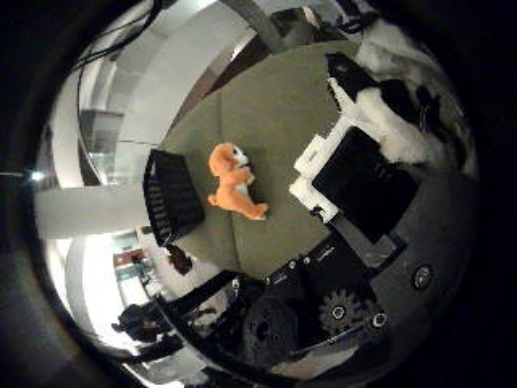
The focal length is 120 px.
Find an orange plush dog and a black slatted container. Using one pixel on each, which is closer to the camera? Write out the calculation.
Orange plush dog: pixel (226, 162), depth ≈ 25.7 cm
Black slatted container: pixel (175, 207), depth ≈ 34.4 cm
Comparison: 25.7 < 34.4
Closer to the camera: orange plush dog
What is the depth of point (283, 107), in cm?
26.8
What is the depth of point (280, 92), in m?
0.267
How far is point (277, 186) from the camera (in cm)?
29.4
